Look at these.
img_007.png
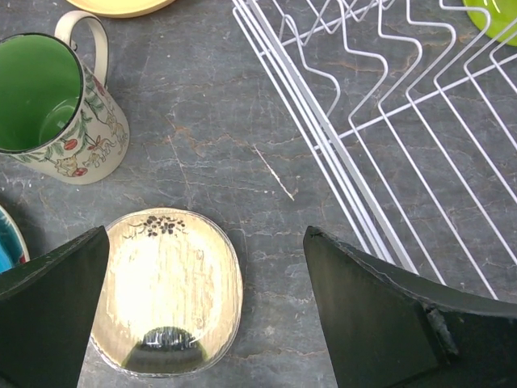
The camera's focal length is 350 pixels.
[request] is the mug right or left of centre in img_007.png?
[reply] left
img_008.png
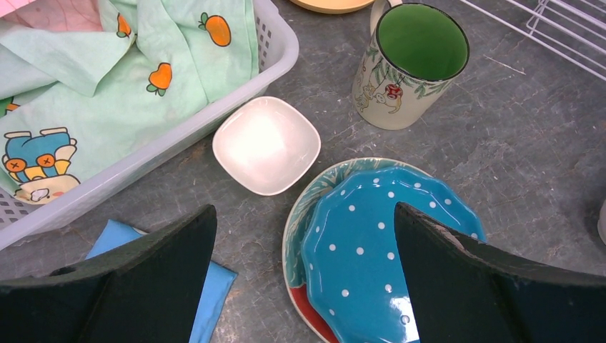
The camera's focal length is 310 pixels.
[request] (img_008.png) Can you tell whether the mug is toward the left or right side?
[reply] right
